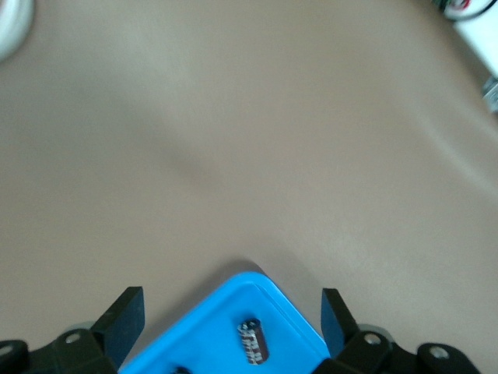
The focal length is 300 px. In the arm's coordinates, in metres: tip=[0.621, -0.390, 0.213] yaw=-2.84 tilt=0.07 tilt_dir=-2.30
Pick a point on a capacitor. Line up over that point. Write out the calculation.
Capacitor: at (252, 341)
Spot straight below the gripper: (233, 230)
Error right in the image ≈ 0.022 m
Error up in the image ≈ -0.136 m
Image right, in the arm's axes = (cos(yaw), sin(yaw)) = (cos(-2.84), sin(-2.84)) = (-0.955, -0.297)
Image up, in the arm's axes = (-sin(yaw), cos(yaw)) = (0.297, -0.955)
Move = error right * image right + error up * image up = 0.022 * (-0.955, -0.297) + (-0.136) * (0.297, -0.955) = (-0.061, 0.123) m
Goal = tip + move = (0.621, -0.390) + (-0.061, 0.123) = (0.560, -0.267) m
Distance to move = sqrt((-0.061)^2 + 0.123^2) = 0.137 m
Lined up before moving (within 0.02 m)? 0.137 >= 0.02, so no
